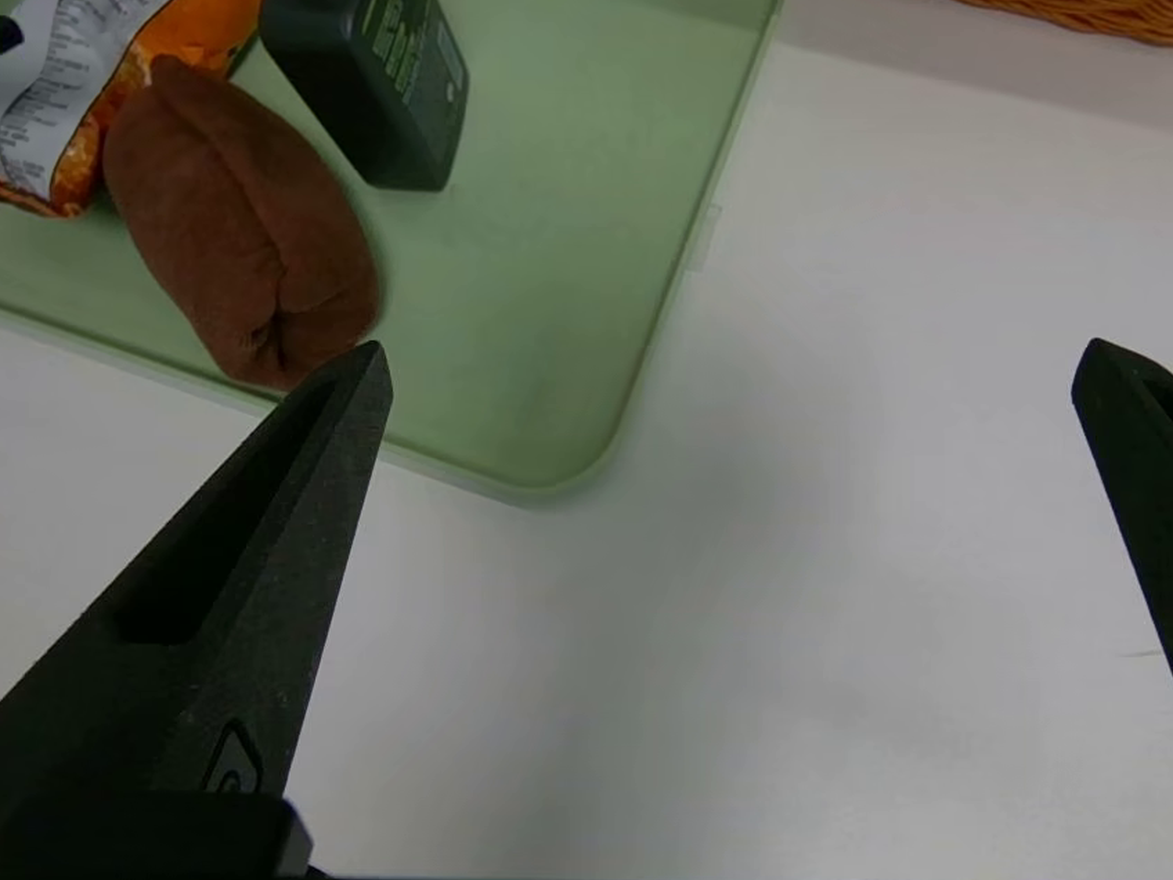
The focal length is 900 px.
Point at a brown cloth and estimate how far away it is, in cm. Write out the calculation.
Location: (223, 186)
Endpoints: (153, 276), (318, 157)
Size in the image = √((318 − 153)² + (276 − 157)²) = 203 px
Actual size ≈ 7.4 cm
Depth = focal length × actual size / size in the image = 900 × 7.4 / 203 = 32.8 cm
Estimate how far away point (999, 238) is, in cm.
35.2
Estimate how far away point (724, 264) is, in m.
0.359
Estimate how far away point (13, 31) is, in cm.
26.3
